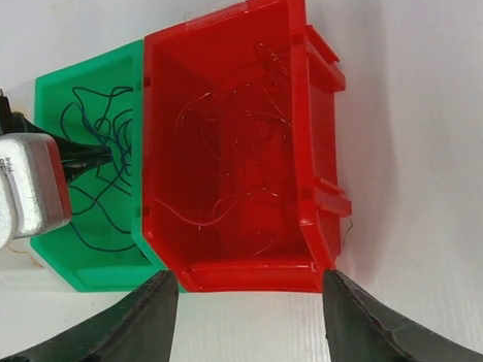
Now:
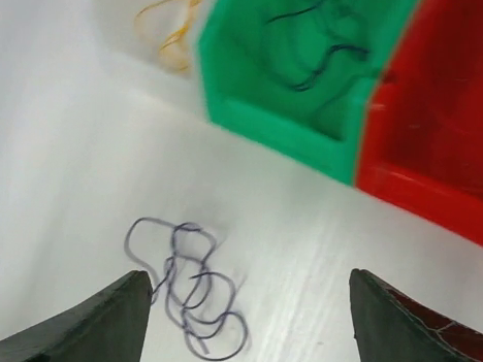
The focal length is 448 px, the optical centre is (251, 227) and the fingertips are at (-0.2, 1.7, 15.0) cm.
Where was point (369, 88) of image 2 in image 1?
[139, 223]
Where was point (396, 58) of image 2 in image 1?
[144, 197]
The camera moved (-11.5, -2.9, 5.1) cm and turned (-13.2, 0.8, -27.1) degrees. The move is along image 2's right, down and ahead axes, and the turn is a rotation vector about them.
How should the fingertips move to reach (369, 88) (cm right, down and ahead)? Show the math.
Same point in image 1: (139, 223)
Lens distortion: small
With the camera's turn undone = (139, 223) rotated by (13.2, -0.8, 27.1) degrees = (167, 66)
Shift in x = 167 - 369 = -202 px
Pixels from centre = 167 - 251 = -84 px
Depth = (focal length × move right - pixels from centre × move ahead) / shift = (448 × (-11.5) - (-84) × 5.1) / (-202) = (-5152 - (-428.4)) / (-202) = -4723.6 / (-202) = 23.4 cm
Right of the camera = (x - centre x) × depth / focal length = (369 - 251) × 23.4 / 448 = 6.2 cm
Down from the camera = (y - centre y) × depth / focal length = (88 - 227) × 23.4 / 448 = -7.3 cm
Offset = (right, down, depth) - fingertips = (6.2, -7.3, 23.4) - (-0.2, 1.7, 15.0) = (6.4, -9.0, 8.4) cm
If I closed now, would that point be between the fingertips? no
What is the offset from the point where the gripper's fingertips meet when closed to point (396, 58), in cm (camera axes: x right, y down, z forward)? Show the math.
Same point in image 1: (144, 197)
Lens distortion: small
With the camera's turn undone = (144, 197) rotated by (13.2, -0.8, 27.1) degrees = (183, 43)
Shift in x = 183 - 396 = -213 px
Pixels from centre = 183 - 251 = -68 px
Depth = (focal length × move right - pixels from centre × move ahead) / shift = (448 × (-11.5) - (-68) × 5.1) / (-213) = (-5152 - (-346.8)) / (-213) = -4805.2 / (-213) = 22.6 cm
Right of the camera ≈ 7.4 cm
Down from the camera ≈ -8.6 cm
Offset = (right, down, depth) - fingertips = (7.4, -8.6, 22.6) - (-0.2, 1.7, 15.0) = (7.6, -10.3, 7.6) cm
If I closed now, would that point be between the fingertips? no
